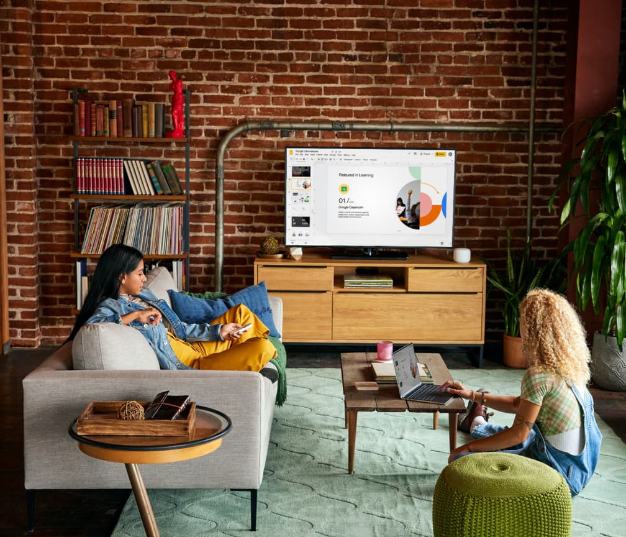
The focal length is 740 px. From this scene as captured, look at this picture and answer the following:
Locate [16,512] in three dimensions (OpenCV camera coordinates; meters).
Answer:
(-1.16, 0.95, 2.88)

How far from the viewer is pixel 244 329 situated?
3715 mm

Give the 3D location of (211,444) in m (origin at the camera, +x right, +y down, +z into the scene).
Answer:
(-0.32, 0.55, 2.29)

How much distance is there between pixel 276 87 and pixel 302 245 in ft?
3.78

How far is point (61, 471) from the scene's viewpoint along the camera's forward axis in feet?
8.75

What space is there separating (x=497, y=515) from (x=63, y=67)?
435cm

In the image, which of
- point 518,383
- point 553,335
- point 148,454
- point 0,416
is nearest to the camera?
point 148,454

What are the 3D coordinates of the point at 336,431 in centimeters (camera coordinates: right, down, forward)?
(12, 83, 376)

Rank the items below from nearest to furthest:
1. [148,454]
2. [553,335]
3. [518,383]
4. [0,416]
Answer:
[148,454] → [553,335] → [0,416] → [518,383]

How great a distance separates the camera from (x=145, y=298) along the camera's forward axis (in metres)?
3.42

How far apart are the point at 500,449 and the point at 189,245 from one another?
3225 millimetres

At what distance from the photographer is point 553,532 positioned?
7.43 feet

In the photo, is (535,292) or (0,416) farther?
(0,416)

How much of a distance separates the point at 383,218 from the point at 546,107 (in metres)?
1.44

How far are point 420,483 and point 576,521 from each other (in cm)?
64

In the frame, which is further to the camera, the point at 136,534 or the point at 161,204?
the point at 161,204

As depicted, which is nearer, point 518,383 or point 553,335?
point 553,335

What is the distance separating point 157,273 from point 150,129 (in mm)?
1330

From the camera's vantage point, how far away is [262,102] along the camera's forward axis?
5305 mm

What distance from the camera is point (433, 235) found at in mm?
5215

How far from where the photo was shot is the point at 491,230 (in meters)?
5.45

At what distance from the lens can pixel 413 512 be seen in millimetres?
2863

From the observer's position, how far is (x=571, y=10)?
502 cm
